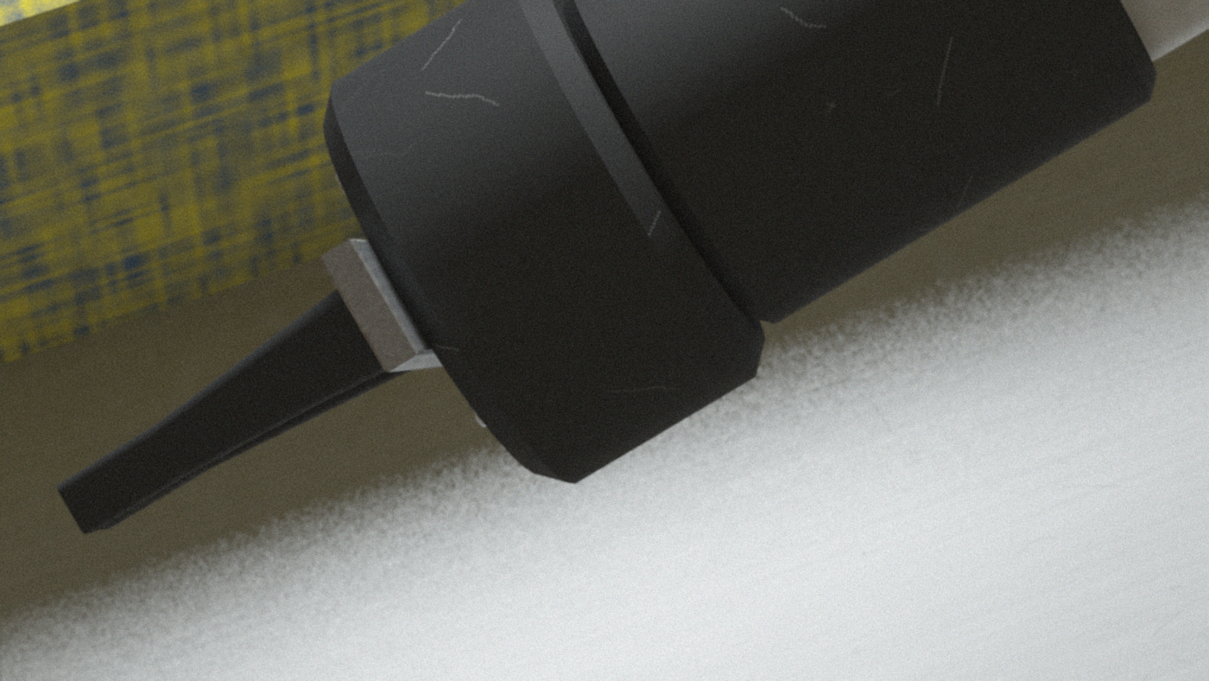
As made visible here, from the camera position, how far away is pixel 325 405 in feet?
2.067

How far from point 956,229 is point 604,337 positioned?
0.459 m

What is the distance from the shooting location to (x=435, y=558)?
98.4 centimetres

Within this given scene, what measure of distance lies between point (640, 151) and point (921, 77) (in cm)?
4.4

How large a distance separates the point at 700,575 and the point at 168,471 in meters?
0.383

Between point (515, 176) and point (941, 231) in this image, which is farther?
point (941, 231)

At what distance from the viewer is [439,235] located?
1.907 ft

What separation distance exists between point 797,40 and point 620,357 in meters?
0.056

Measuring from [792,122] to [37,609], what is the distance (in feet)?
1.450

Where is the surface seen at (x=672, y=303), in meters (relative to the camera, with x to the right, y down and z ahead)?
(0.010, -0.006, 0.584)

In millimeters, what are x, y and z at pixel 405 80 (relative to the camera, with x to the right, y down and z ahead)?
(-31, -40, 595)

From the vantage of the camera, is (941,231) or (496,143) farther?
(941,231)

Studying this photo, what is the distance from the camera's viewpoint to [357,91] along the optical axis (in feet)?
1.970

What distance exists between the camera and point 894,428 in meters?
1.004

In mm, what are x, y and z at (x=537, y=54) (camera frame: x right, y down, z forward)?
(-10, -44, 585)

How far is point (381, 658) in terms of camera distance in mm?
971

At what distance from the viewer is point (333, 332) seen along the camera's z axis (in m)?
0.600

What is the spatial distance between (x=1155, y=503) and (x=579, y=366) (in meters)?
0.436

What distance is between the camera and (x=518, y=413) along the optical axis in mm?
589

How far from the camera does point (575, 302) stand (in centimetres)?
58.2

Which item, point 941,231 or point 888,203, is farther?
point 941,231
